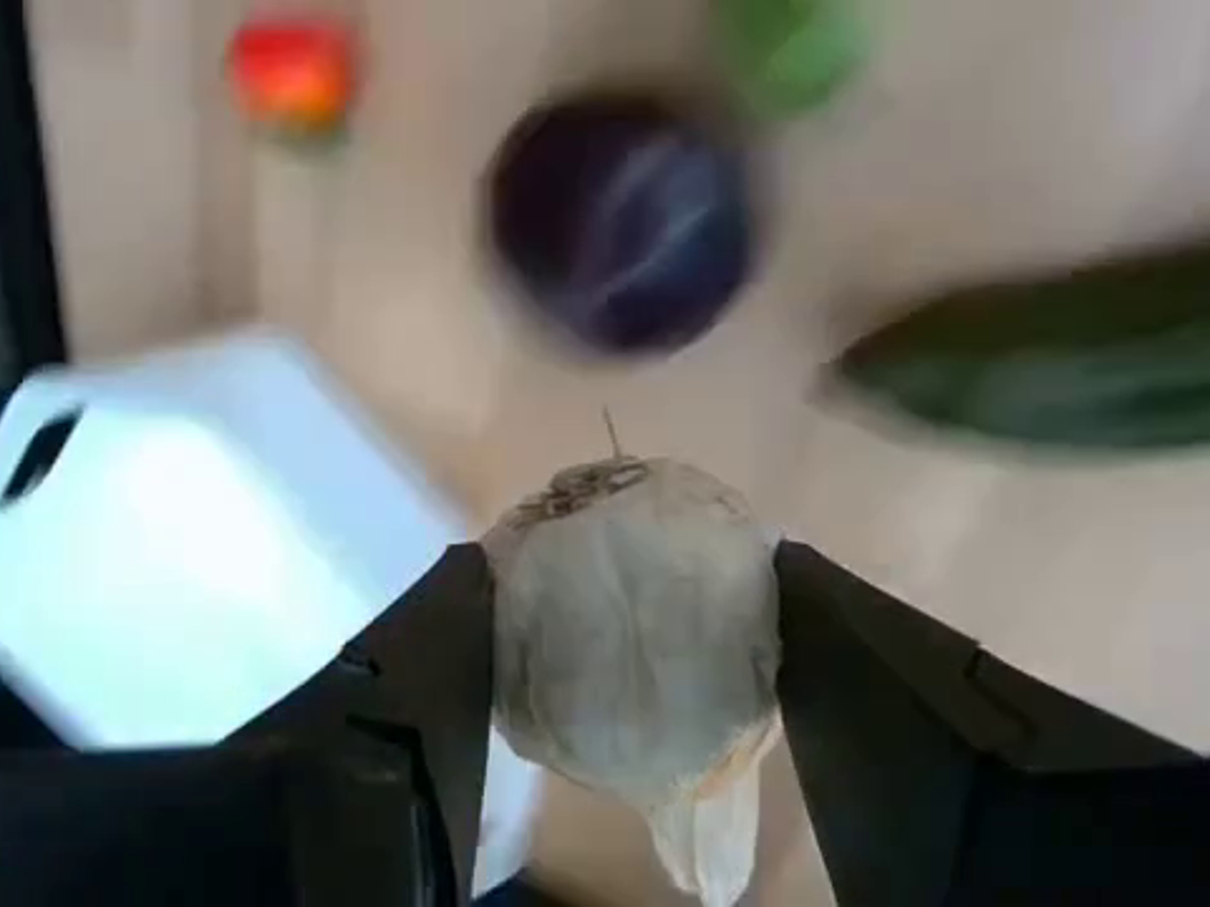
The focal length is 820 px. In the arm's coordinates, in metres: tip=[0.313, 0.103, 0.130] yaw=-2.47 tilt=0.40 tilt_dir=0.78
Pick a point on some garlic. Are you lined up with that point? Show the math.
Garlic: at (633, 696)
Where the gripper would land: (626, 594)
Error right in the picture ≈ 0.006 m
Error up in the picture ≈ -0.004 m
Picture right, in the arm's axes = (cos(yaw), sin(yaw)) = (cos(-2.47), sin(-2.47)) = (-0.783, -0.622)
Picture up, in the arm's axes = (-sin(yaw), cos(yaw)) = (0.622, -0.783)
Move = error right * picture right + error up * picture up = 0.006 * (-0.783, -0.622) + (-0.004) * (0.622, -0.783) = (-0.007, -0.001) m
New position = tip + move = (0.313, 0.103) + (-0.007, -0.001) = (0.306, 0.102) m
Length of the move = sqrt((-0.007)^2 + (-0.001)^2) = 0.007 m
Lined up (within 0.02 m)? 0.007 < 0.02, so yes
